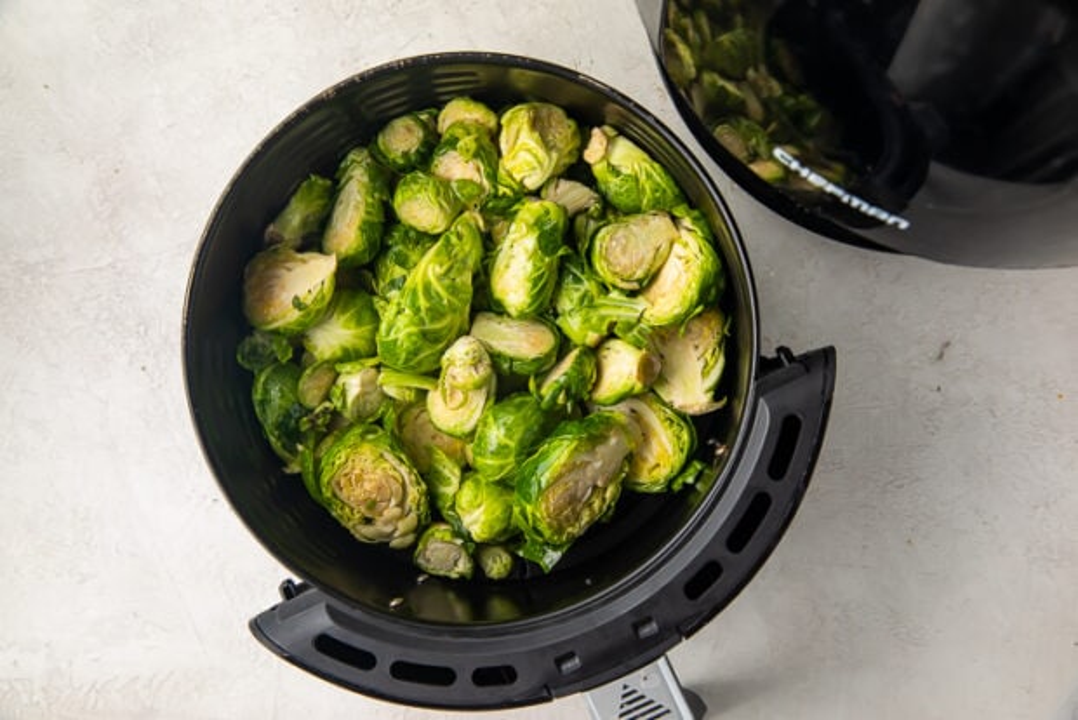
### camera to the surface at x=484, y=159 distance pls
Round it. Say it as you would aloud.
Fifty-five centimetres

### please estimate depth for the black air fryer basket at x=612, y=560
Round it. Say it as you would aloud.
Fifty-five centimetres

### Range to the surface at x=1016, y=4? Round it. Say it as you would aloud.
Thirty-six centimetres

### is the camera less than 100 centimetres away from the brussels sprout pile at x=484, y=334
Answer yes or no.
Yes

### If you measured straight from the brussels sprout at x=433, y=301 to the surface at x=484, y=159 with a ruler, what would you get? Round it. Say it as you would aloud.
Six centimetres

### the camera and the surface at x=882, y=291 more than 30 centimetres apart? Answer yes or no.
Yes

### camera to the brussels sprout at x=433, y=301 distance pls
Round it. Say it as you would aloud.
Fifty-four centimetres

